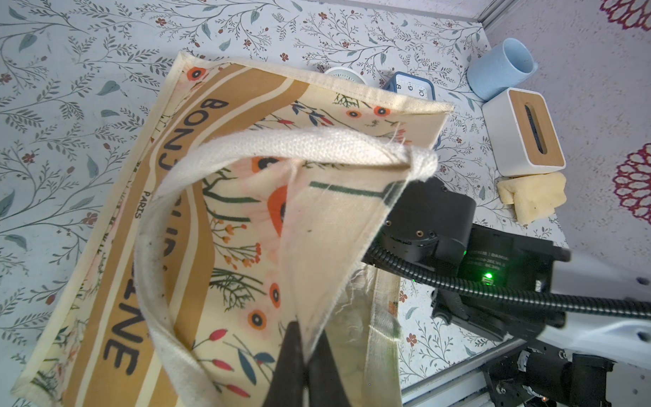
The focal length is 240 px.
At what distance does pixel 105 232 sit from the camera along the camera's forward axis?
0.880 feet

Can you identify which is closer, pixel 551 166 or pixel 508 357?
pixel 508 357

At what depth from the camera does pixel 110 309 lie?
7.13 inches

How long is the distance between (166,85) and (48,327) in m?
0.31

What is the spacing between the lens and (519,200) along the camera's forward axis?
524 mm

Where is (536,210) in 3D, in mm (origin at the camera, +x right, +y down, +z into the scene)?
(442, 12, 535)

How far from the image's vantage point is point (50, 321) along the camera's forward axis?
0.23 metres

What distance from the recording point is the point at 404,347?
1.292 feet

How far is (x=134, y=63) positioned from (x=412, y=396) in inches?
25.22

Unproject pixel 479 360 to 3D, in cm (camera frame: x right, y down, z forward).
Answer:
(26.1, 25.1, 43.4)

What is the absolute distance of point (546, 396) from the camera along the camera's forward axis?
1.393 feet

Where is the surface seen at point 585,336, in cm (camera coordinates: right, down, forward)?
(16.6, 7.9, 16.7)

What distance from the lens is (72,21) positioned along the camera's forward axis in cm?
32.1

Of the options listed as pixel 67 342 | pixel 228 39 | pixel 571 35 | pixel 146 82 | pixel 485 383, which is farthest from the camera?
pixel 571 35

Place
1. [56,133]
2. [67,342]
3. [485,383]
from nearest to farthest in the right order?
[67,342], [56,133], [485,383]

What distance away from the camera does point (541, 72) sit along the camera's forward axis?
65.5cm

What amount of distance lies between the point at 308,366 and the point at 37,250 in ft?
1.28

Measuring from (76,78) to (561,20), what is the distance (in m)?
1.00

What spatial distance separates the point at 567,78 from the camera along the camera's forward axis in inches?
24.22

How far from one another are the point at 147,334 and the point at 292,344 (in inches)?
6.26

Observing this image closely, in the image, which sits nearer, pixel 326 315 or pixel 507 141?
pixel 326 315

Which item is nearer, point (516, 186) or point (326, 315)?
point (326, 315)

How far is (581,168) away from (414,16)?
1.723 ft
